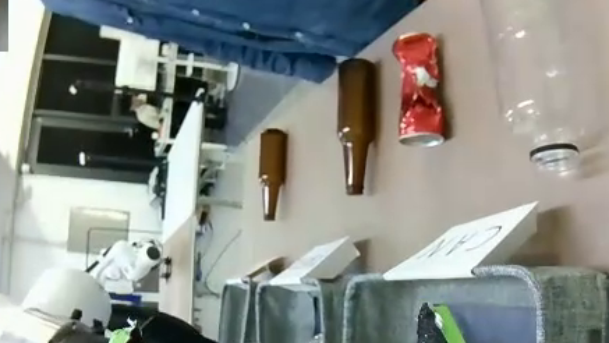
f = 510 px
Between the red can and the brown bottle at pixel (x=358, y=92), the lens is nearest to the red can.
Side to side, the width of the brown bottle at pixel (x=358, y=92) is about 53 mm.
